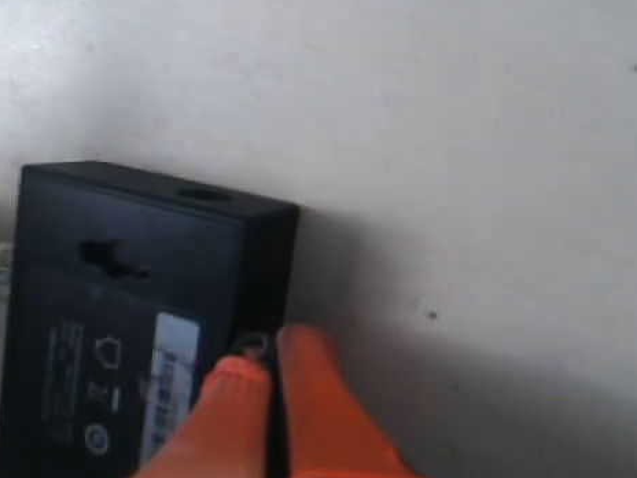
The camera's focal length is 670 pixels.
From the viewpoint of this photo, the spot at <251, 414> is 8.8 cm away.
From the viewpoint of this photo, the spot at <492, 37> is 11.5 cm away.
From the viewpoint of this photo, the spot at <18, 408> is 12.4 cm away.
